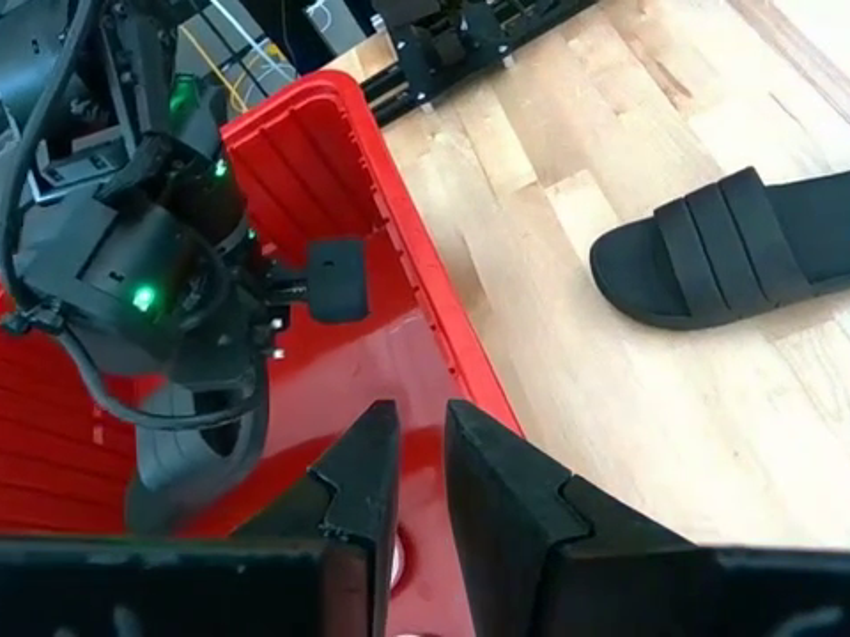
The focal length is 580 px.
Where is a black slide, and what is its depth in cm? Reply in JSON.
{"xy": [746, 248], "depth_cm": 41.7}
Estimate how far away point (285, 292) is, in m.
0.39
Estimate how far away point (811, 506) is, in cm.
39.2
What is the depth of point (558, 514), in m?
0.06
